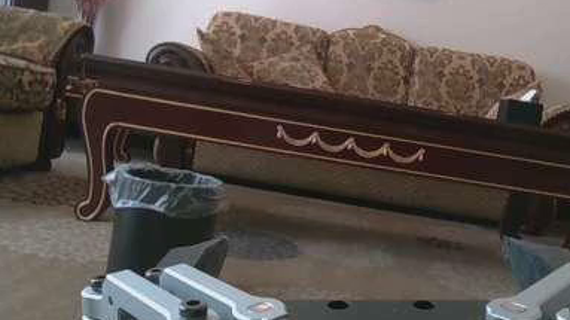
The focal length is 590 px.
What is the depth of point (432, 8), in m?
3.855
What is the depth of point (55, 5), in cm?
380.7
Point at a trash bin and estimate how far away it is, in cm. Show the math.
Position in the image: (164, 207)
Endpoints: (115, 218), (215, 216)
Size in pixels = √((215 - 115)² + (218 - 216)²) = 100 px
Real size ≈ 20.0 cm
Depth = focal length × real size / size in pixels = 590 × 20.0 / 100 = 118.0 cm
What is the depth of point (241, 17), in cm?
358.7
